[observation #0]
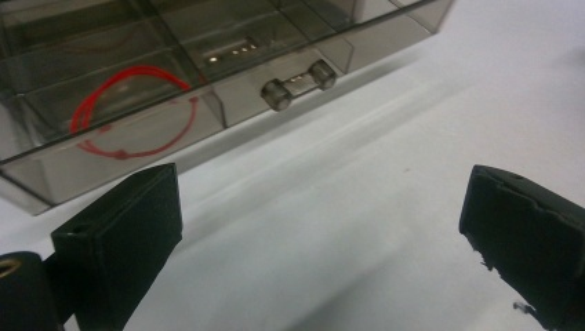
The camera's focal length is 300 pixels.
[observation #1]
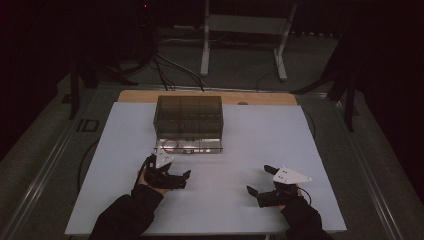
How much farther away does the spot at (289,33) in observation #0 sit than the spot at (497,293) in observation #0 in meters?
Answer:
The range offset of the spot at (289,33) in observation #0 beyond the spot at (497,293) in observation #0 is 0.075m.
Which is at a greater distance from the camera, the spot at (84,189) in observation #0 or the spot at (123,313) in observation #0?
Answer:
Of the spot at (84,189) in observation #0 and the spot at (123,313) in observation #0, the one farther from the camera is the spot at (84,189) in observation #0.
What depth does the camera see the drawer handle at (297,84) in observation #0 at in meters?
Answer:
The range from the camera to the drawer handle at (297,84) in observation #0 is 0.133m.
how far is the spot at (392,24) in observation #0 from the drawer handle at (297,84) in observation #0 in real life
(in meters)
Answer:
Taking depth into account, the drawer handle at (297,84) in observation #0 and the spot at (392,24) in observation #0 are 0.061m apart.
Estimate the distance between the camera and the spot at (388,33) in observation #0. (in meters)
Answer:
Measured from the camera, the spot at (388,33) in observation #0 is 0.154m away.
